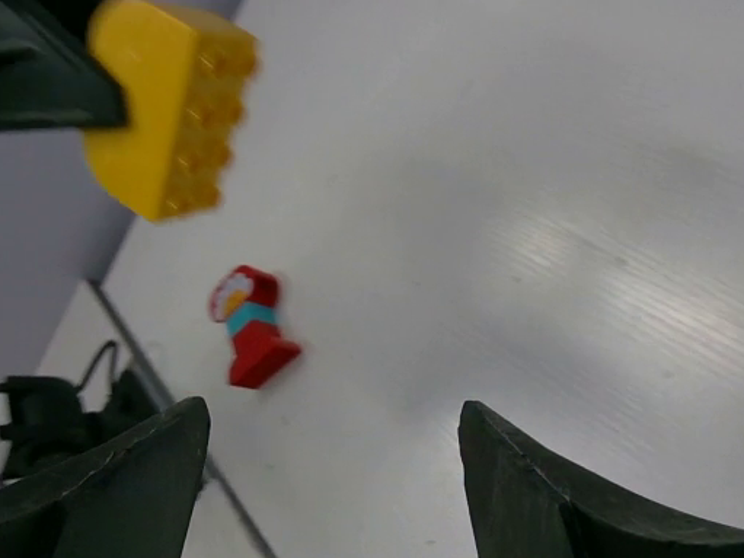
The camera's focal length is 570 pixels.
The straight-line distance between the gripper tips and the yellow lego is 4.4 inches.
